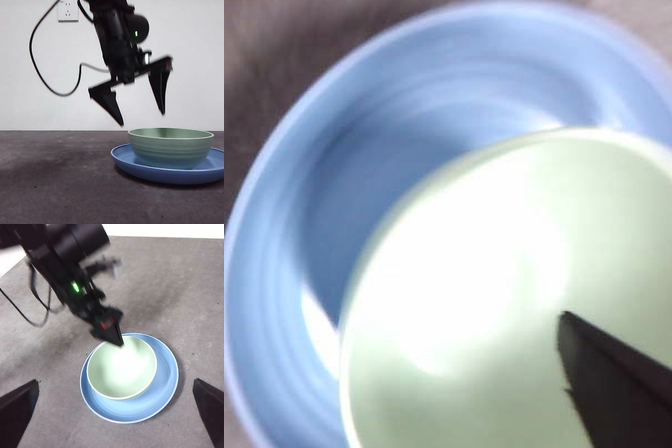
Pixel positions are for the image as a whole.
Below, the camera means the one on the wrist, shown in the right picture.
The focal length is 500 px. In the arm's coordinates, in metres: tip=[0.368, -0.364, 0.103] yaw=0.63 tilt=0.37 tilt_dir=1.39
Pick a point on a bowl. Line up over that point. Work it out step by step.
Bowl: pixel (514, 318)
Going straight down, the gripper lands at: (370, 300)
Gap right in the picture ≈ 0.075 m
Gap up in the picture ≈ -0.028 m
Picture right, in the arm's axes = (cos(yaw), sin(yaw)) = (cos(0.63), sin(0.63)) = (0.808, 0.589)
Picture up, in the arm's axes = (-sin(yaw), cos(yaw)) = (-0.589, 0.808)
Move = gap right × picture right + gap up × picture up = 0.075 × (0.808, 0.589) + (-0.028) × (-0.589, 0.808) = (0.077, 0.022) m
Target = tip + move = (0.368, -0.364) + (0.077, 0.022) = (0.445, -0.342) m
Distance to move = √(0.077² + 0.022²) = 0.080 m
Lined up before the move (within 0.02 m)? 0.080 ≥ 0.02, so no
